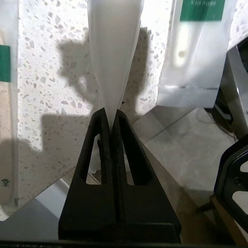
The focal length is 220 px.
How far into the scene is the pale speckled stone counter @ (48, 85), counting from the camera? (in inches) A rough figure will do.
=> Close to 7 in.
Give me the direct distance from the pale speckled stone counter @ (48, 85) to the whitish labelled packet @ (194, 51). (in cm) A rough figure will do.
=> About 11 cm apart.
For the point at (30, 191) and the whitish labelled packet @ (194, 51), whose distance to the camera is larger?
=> The point at (30, 191) is more distant.
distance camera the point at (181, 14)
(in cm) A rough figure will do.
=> Depth: 15 cm.
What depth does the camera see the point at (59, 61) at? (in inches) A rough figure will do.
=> 7 in.
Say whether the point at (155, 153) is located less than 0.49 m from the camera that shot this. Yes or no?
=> No.
